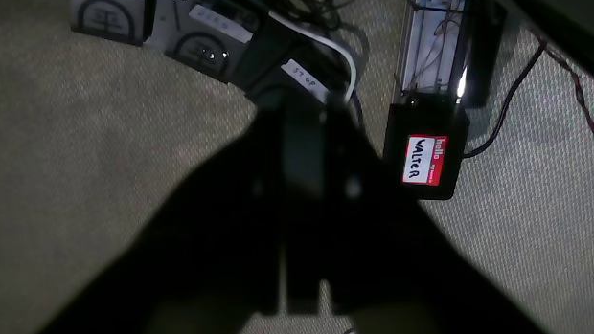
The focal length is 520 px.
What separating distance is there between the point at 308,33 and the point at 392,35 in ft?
0.376

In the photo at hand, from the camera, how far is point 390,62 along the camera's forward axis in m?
0.708

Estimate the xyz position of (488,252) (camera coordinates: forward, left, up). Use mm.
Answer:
(953, -349, -155)

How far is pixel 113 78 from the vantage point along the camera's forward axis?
73.8 cm

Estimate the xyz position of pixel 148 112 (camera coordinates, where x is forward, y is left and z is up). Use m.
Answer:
(0.764, 0.218, 0.081)

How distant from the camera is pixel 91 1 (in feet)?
2.131

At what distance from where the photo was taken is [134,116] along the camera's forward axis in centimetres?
76.9

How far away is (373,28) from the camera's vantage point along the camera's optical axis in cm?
68.5

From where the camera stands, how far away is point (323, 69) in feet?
2.281

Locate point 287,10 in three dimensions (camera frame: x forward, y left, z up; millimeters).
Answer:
(673, 12, 205)

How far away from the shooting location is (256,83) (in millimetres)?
704

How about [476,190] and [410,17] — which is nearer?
[410,17]

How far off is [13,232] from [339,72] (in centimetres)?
62.9

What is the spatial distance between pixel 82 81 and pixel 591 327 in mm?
1047

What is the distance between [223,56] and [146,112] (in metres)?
0.162

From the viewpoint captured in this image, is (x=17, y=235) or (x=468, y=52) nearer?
(x=468, y=52)

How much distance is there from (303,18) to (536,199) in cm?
52.2

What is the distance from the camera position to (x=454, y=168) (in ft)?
2.350

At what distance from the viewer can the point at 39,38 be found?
2.330ft

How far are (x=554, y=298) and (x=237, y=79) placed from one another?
75.0 cm

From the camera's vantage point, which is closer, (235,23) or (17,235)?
(235,23)
